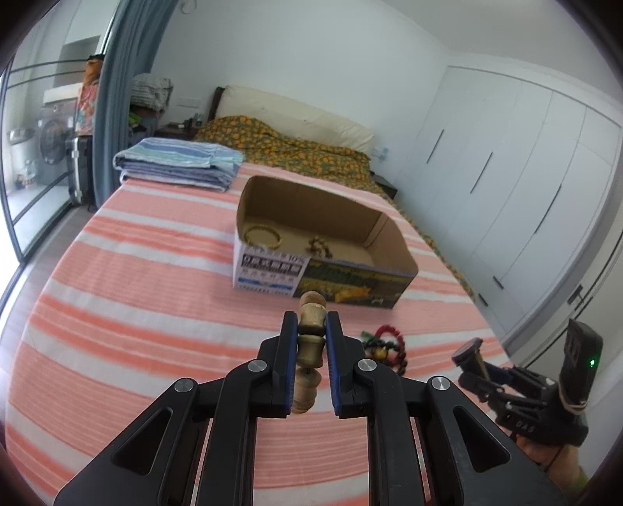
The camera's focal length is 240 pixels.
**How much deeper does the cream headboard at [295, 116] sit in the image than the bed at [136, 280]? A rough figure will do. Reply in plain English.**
The depth gap between the bed at [136, 280] and the farther cream headboard at [295, 116] is 1804 mm.

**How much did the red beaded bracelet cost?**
The photo can't tell.

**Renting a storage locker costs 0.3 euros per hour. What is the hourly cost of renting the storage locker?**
0.3 euros

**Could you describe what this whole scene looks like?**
It's a bedroom with white walls, tall white cupboards and a bed covered by a striped cloth. An open cardboard box sits on the cloth with bracelet-like items in it, and a black gripper holds a turned wooden piece in front of it. A second black gripper device is held up at the right.

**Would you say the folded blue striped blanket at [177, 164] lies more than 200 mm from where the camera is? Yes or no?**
Yes.

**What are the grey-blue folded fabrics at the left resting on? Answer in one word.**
Bed

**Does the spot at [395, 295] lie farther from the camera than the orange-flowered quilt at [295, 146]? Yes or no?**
No.

